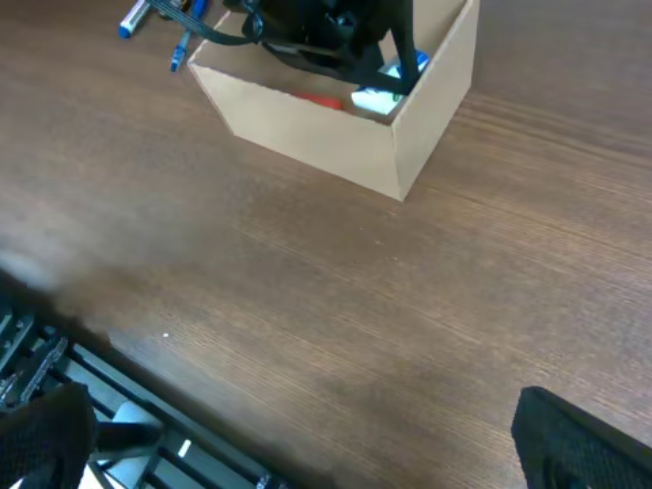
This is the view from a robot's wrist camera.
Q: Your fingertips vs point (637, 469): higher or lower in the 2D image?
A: higher
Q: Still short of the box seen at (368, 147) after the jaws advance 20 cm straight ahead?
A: yes
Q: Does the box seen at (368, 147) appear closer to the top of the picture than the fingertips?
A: yes
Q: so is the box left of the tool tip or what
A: no
